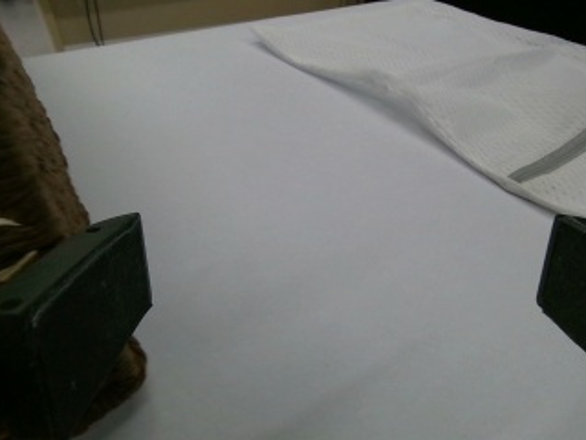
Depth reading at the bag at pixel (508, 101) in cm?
32.9

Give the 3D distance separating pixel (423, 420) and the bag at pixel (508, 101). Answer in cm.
29.0

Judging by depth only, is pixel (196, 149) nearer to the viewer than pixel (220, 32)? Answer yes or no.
Yes.

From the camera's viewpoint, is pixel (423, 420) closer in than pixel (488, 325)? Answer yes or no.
Yes.

